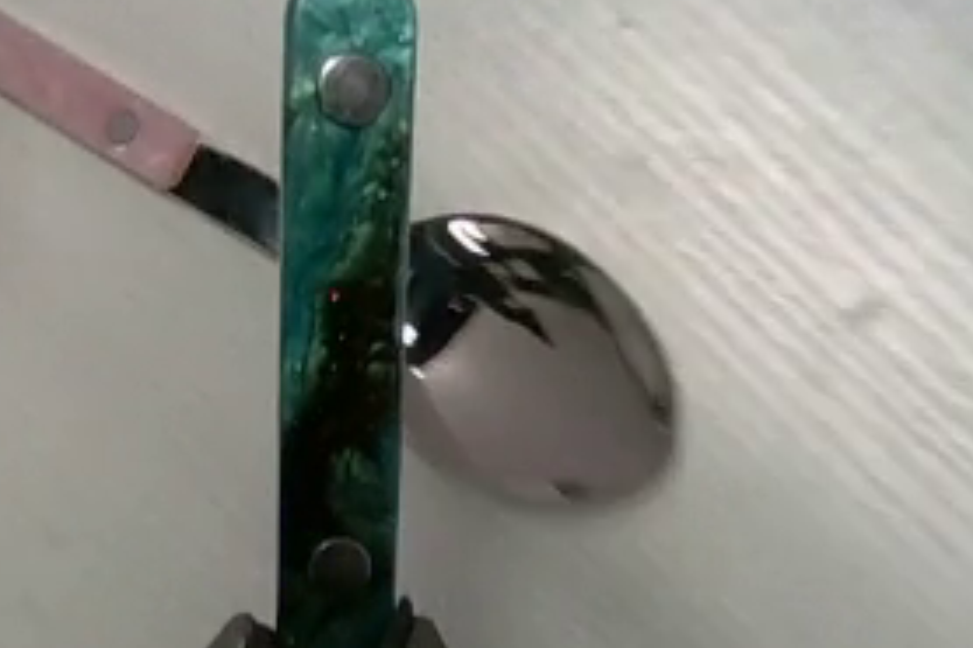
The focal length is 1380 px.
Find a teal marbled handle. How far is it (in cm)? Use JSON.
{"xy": [348, 29], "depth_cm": 12.8}
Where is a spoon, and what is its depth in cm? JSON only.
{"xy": [537, 390], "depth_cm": 21.6}
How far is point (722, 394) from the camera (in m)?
0.228
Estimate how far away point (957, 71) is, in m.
0.217
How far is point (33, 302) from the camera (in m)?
0.249
